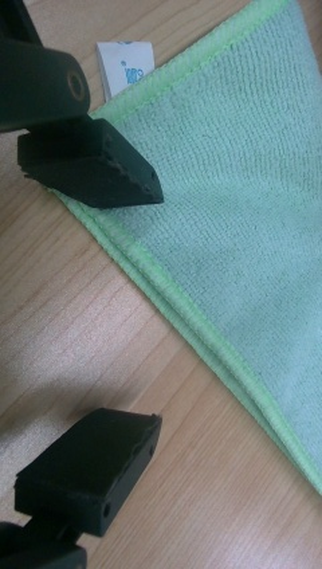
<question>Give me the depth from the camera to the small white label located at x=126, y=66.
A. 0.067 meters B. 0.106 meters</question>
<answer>B.</answer>
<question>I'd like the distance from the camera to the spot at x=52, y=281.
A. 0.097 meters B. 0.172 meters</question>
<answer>A.</answer>
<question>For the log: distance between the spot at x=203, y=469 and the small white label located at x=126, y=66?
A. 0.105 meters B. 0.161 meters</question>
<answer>B.</answer>
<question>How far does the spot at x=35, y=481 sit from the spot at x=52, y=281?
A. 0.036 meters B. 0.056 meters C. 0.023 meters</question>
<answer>B.</answer>
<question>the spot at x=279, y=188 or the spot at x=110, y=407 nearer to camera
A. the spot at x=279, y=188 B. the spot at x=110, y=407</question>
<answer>B.</answer>
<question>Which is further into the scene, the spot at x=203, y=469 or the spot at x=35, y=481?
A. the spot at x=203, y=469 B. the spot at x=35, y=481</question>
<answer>A.</answer>
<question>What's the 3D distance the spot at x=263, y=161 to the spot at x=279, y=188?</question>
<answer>0.014 meters</answer>
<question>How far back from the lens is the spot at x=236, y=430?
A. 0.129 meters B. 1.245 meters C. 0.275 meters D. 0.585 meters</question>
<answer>A.</answer>
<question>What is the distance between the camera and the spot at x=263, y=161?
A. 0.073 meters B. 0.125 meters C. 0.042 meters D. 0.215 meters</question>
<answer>B.</answer>
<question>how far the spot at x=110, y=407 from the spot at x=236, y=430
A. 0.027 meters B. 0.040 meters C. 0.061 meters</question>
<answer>C.</answer>
